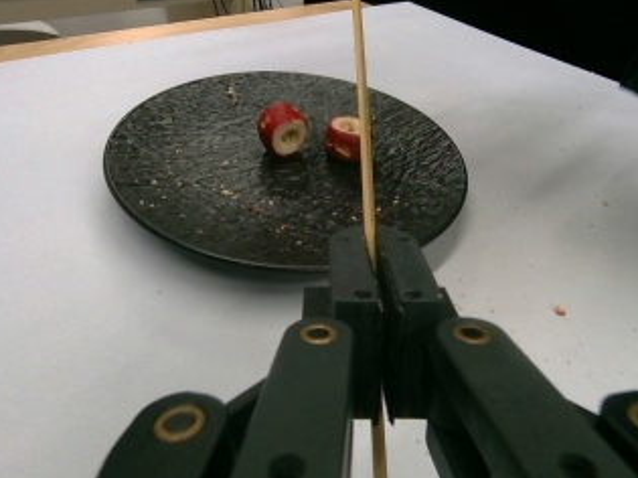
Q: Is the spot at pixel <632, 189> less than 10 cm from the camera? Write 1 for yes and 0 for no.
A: 0
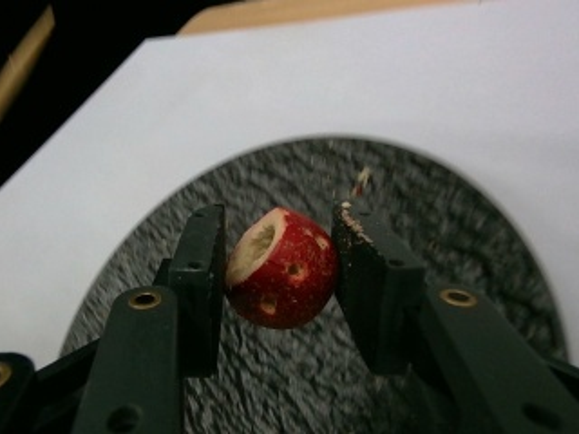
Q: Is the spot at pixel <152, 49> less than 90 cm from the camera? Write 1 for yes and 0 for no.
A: 1
